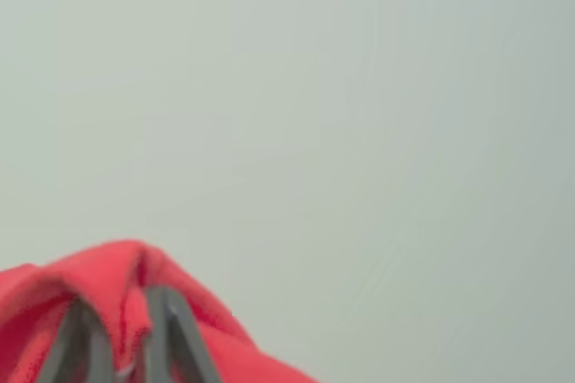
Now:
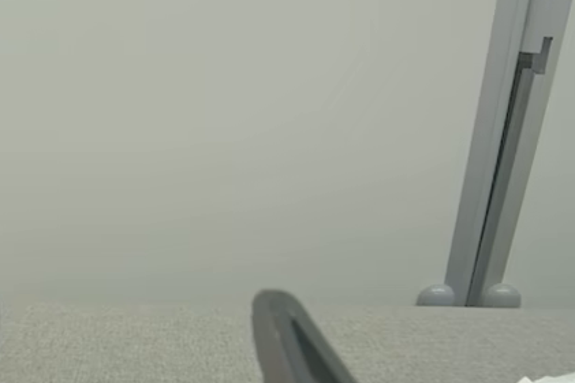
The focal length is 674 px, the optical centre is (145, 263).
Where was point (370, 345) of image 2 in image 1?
out of view
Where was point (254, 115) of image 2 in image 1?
out of view
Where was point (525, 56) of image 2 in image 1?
out of view
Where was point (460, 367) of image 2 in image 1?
out of view
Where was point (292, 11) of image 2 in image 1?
out of view
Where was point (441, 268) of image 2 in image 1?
out of view
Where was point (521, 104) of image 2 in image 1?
out of view
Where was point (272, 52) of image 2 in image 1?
out of view
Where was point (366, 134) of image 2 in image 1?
out of view
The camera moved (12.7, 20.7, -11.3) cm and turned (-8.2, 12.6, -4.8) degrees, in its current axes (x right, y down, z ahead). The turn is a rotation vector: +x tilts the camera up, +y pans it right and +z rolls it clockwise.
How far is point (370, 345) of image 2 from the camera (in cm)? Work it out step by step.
Match in image 1: out of view, so can't triangulate
Depth ≈ 40.3 cm
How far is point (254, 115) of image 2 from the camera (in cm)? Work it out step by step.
Match in image 1: out of view, so can't triangulate
Depth ≈ 67.7 cm
